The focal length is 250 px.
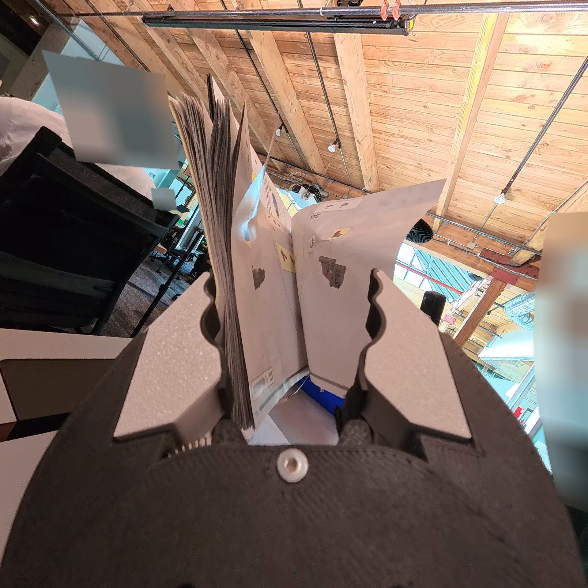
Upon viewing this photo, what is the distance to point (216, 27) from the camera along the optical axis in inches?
111.65

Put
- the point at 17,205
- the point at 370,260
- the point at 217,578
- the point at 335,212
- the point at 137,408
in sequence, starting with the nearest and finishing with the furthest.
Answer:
1. the point at 217,578
2. the point at 137,408
3. the point at 370,260
4. the point at 335,212
5. the point at 17,205

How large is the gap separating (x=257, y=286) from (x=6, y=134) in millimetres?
1086

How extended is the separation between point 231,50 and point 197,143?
5115 millimetres

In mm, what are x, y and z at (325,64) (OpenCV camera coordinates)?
(382, -2768, 2971)

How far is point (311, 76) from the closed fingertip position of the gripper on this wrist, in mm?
4223

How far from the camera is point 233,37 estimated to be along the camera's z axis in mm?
3434

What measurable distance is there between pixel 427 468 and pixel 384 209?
19.6cm

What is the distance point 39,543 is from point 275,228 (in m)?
0.24

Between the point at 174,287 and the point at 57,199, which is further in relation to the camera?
the point at 174,287

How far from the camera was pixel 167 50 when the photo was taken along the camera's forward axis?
4.25 metres

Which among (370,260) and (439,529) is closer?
(439,529)

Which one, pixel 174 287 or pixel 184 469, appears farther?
pixel 174 287

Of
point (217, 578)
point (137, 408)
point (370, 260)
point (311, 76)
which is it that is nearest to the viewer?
point (217, 578)

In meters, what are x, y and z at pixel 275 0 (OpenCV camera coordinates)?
(-0.195, -3.142, 2.641)

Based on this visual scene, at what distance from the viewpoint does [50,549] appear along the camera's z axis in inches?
1.66

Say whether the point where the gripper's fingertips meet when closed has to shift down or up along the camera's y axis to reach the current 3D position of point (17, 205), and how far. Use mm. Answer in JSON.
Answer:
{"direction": "up", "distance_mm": 233}

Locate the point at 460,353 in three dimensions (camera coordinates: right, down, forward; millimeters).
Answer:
(53, 19, 79)

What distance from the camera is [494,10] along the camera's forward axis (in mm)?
1446

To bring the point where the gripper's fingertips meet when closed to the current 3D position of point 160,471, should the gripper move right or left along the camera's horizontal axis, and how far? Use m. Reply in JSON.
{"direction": "left", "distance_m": 0.026}

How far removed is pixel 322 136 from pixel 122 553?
198.89 inches

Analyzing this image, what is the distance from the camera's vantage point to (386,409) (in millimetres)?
65

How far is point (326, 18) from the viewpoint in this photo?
2.09 meters

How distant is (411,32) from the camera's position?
7.206 feet

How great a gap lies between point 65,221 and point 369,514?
1075 millimetres

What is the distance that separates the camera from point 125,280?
42.34 inches

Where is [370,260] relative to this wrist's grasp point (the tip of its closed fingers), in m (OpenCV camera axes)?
(0.062, -0.012, 0.047)
